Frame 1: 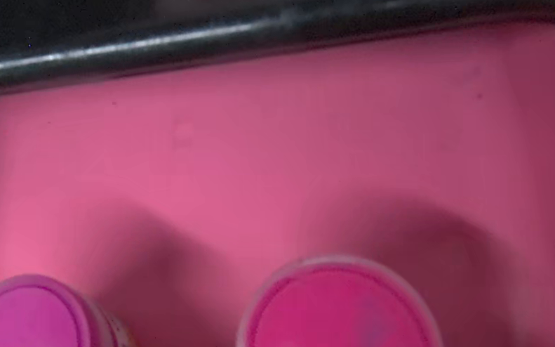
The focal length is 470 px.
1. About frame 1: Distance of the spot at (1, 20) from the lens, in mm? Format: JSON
{"answer_mm": 103}
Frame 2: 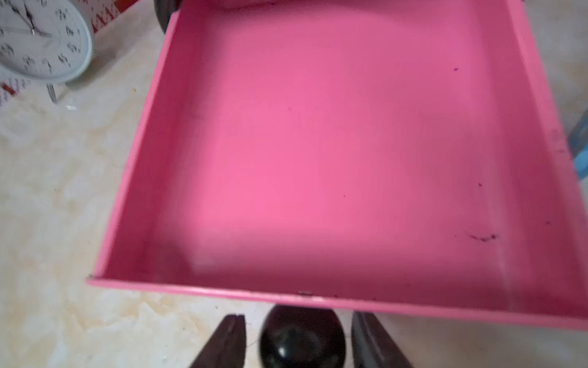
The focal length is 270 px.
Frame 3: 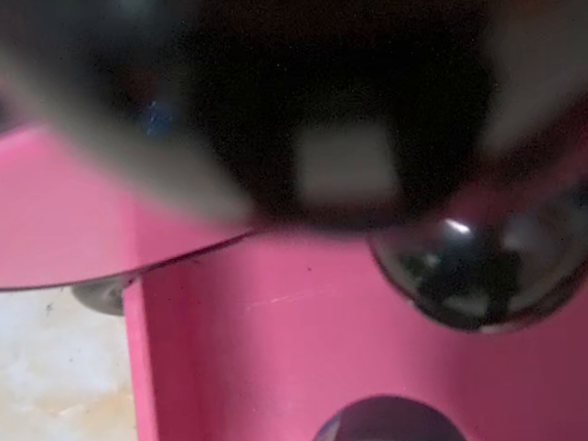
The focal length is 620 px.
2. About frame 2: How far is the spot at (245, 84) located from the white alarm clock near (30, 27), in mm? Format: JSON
{"answer_mm": 319}
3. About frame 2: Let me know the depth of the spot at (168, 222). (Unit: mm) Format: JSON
{"answer_mm": 136}
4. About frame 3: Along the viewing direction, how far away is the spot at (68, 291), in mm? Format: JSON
{"answer_mm": 215}
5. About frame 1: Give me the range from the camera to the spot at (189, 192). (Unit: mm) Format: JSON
{"answer_mm": 128}
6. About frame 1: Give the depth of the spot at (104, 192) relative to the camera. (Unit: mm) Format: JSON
{"answer_mm": 131}
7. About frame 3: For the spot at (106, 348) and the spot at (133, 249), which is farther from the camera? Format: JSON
{"answer": "spot at (106, 348)"}
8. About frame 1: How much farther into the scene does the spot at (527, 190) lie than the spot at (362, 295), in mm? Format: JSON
{"answer_mm": 41}
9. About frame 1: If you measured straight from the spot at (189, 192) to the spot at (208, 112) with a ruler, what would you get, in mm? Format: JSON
{"answer_mm": 22}
